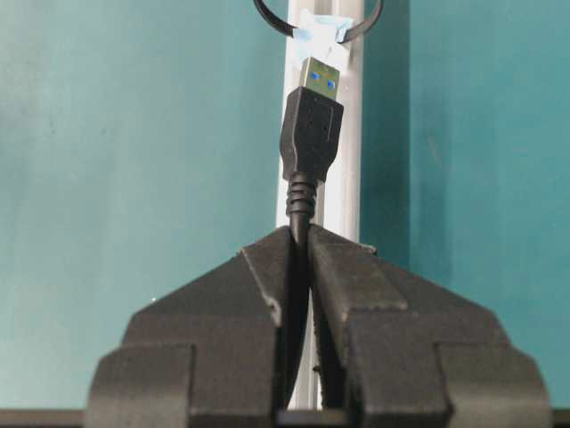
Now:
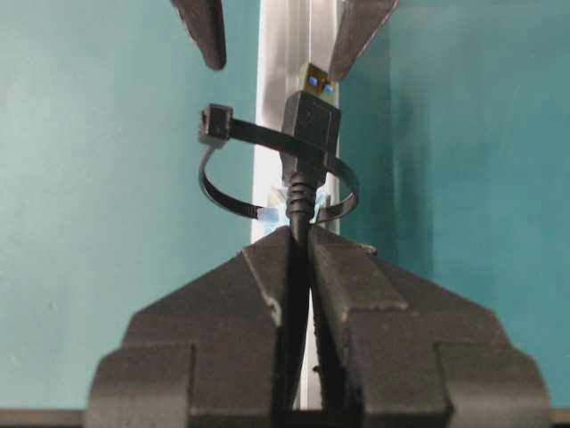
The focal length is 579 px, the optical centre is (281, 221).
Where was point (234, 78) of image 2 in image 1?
out of view
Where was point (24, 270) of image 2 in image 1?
[80, 101]
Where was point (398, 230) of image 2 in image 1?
[411, 71]
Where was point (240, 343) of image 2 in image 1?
on the gripper
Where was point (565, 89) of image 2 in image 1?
out of view
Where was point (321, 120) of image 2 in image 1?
moved
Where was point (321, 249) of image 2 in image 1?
on the gripper
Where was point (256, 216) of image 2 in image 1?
[291, 32]
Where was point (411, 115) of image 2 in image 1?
out of view
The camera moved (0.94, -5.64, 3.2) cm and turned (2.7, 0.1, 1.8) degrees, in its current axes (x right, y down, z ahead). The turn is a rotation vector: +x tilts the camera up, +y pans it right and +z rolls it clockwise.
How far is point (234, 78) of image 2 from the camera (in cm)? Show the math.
Match in image 1: out of view, so can't triangulate
Estimated depth ≈ 24.1 cm
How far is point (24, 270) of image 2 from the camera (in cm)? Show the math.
Match in image 1: (80, 101)
Lens distortion: small
Corrected for the turn = (80, 101) rotated by (-2.7, -0.1, -1.8) degrees = (77, 135)
Parallax in y = 135 − 270 = -135 px
Pixels from centre = 135 − 221 = -86 px
Depth = (focal length × move down − pixels from centre × move ahead) ÷ parallax = (579 × (-5.64) − (-86) × 3.2) ÷ (-135) = (-3265.56 − (-275.2)) ÷ (-135) = -2990.36 ÷ (-135) = 22.2 cm
